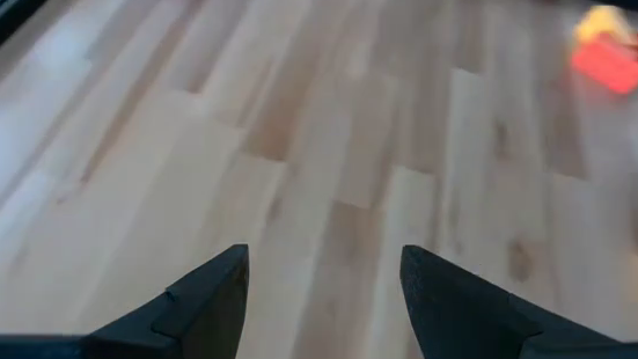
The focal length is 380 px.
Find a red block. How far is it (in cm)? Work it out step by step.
Position in the image: (620, 64)
Edges: (613, 38), (613, 89)
Size in pixels = 89 - 38 = 51 px
Physical size: about 5.3 cm
Depth = focal length * physical size / size in pixels = 380 * 5.3 / 51 = 39.5 cm
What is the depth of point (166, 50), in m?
0.356
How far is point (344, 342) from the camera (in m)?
0.247
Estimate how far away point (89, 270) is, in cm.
25.0
